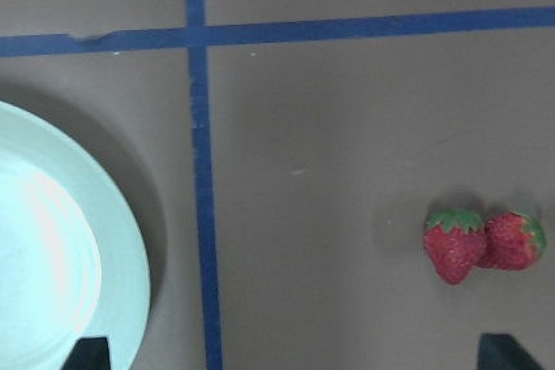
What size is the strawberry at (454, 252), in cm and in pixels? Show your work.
Physical size ~ 3.9 cm
Edge pixels: (454, 209), (454, 283)
Size in the image = 283 - 209 = 74 px
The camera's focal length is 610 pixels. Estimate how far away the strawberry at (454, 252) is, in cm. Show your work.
Depth = focal length * physical size / size in the image = 610 * 3.9 / 74 = 32.1 cm
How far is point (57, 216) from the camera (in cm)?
31.9
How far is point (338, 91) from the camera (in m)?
0.317
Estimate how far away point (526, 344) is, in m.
0.365
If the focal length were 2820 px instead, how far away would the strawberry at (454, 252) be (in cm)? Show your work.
Depth = focal length * physical size / size in the image = 2820 * 3.9 / 74 = 148.6 cm
